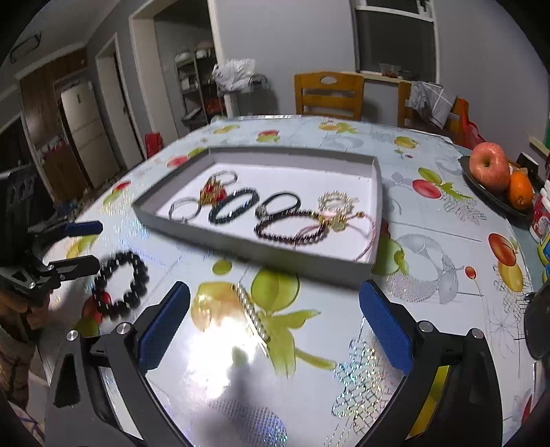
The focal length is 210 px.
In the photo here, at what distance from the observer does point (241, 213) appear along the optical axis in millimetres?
252

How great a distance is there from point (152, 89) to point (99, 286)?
2.49 m

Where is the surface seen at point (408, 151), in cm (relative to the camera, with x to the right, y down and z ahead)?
(29.0, -16.0, 36.5)

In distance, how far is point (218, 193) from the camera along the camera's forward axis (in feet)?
0.93

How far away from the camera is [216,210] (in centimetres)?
26.1

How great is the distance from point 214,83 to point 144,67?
90.7 centimetres

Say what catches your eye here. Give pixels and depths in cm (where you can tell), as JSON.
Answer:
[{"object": "pearl bar clip", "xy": [250, 313], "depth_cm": 15.7}, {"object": "apple", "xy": [488, 169]}]

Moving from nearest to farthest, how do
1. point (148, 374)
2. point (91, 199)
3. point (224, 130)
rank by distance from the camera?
point (148, 374), point (224, 130), point (91, 199)

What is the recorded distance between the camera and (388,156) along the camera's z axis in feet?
1.14

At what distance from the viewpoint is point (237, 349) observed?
0.447ft

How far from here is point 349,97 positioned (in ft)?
3.30

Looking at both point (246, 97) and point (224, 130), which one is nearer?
point (224, 130)

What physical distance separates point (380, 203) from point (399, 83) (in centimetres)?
107.9

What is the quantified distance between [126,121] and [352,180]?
11.754 feet

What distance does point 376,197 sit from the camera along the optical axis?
221 millimetres

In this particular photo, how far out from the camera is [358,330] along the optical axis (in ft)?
0.45

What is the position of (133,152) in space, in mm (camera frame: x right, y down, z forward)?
(-2250, -1181, 2746)

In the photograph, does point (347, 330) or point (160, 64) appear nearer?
point (347, 330)
